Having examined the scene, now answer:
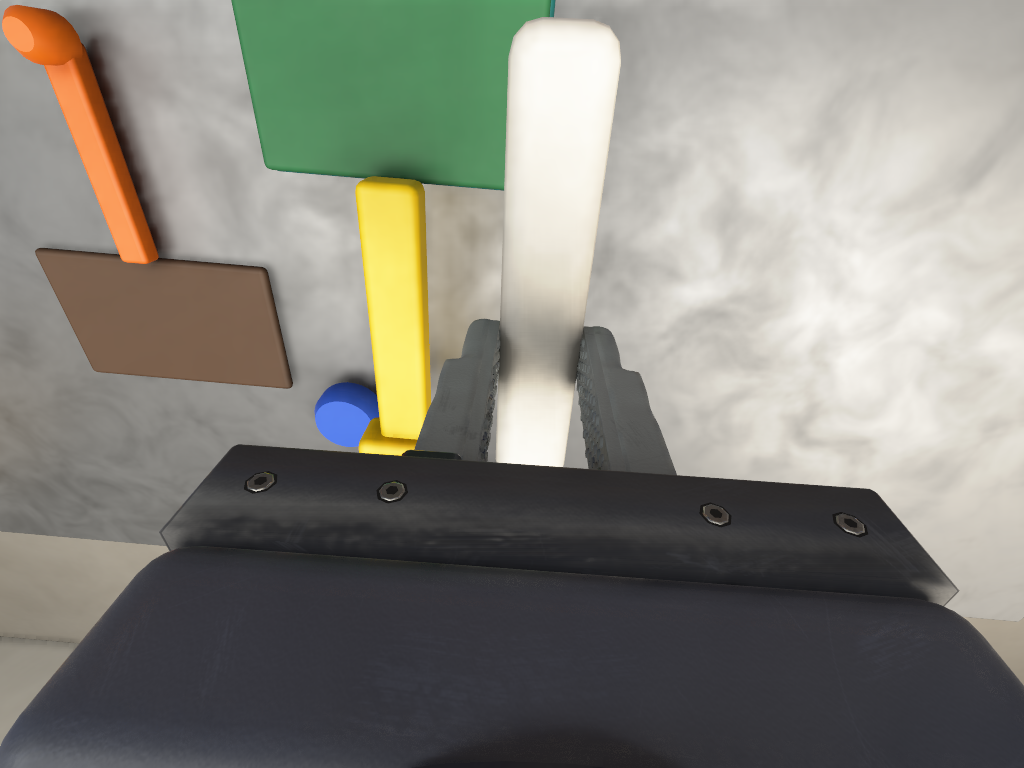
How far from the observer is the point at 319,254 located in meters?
0.311

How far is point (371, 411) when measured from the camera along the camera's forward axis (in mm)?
347

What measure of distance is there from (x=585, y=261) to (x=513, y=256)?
0.021m

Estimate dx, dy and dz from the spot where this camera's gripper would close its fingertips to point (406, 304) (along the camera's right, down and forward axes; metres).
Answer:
(-0.065, -0.028, 0.074)

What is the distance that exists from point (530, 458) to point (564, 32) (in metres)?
0.130

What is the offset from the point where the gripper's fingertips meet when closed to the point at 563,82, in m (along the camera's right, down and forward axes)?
(0.003, -0.059, -0.054)

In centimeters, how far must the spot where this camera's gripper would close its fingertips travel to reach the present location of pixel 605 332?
2.4

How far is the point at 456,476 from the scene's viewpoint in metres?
0.075

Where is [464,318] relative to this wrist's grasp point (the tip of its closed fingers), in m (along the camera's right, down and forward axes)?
(-0.044, -0.035, 0.168)

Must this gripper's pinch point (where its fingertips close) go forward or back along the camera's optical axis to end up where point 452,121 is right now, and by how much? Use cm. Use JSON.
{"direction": "forward", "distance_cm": 5.0}

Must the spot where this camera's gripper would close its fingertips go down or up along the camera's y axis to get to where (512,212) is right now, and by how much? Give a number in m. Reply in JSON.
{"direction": "up", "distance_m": 0.035}

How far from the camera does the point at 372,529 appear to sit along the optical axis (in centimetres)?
6.5

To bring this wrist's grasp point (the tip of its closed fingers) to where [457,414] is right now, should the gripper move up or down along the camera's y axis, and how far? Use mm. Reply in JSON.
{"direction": "down", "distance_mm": 20}

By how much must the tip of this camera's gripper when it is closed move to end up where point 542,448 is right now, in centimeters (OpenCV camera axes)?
(0.2, 3.7, 0.9)

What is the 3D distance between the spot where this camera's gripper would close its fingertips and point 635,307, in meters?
0.180

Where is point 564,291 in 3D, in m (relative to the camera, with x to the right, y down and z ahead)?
(0.016, -0.028, 0.138)

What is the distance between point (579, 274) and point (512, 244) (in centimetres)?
2.2

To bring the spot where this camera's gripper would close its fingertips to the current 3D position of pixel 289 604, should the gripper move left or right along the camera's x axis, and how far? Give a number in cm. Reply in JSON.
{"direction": "left", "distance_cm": 3.6}

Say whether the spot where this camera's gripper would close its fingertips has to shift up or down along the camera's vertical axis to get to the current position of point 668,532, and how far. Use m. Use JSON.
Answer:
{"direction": "down", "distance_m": 0.035}

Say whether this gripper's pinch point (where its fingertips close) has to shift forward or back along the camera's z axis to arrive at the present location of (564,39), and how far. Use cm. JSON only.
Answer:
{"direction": "back", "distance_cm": 5.7}
